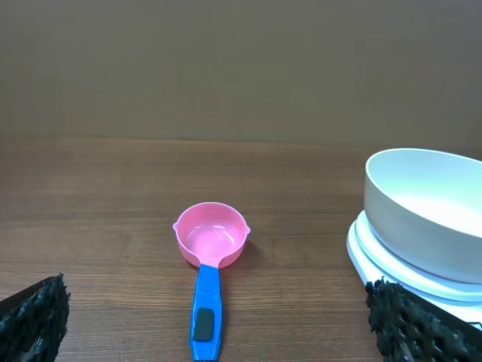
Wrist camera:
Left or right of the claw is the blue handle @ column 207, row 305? left
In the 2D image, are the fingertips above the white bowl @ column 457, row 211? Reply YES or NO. NO
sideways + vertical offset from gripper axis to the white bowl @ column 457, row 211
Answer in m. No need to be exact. 0.26 right, 0.11 down
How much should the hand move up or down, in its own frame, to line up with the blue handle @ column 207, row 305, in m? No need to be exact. 0.14 down
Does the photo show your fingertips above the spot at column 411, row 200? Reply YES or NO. NO
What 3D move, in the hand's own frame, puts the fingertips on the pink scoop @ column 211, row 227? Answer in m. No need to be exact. 0.02 left, 0.14 down, 0.24 forward
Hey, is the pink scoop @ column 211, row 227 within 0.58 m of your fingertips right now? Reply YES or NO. YES
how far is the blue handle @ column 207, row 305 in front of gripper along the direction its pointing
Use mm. 129
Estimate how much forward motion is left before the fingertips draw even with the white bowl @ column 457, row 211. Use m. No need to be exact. 0.24
